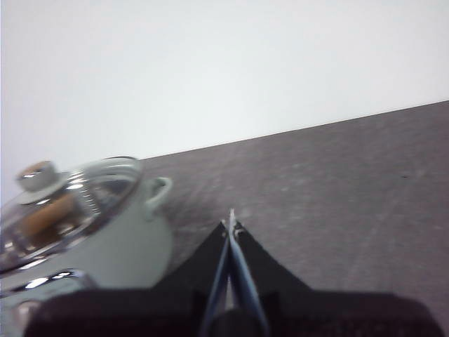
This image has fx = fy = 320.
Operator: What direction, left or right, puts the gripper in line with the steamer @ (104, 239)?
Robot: Left
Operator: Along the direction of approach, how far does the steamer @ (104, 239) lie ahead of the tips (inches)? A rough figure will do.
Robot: 7 in
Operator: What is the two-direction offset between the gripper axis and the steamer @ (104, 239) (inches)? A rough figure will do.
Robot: Left 5 in, down 5 in
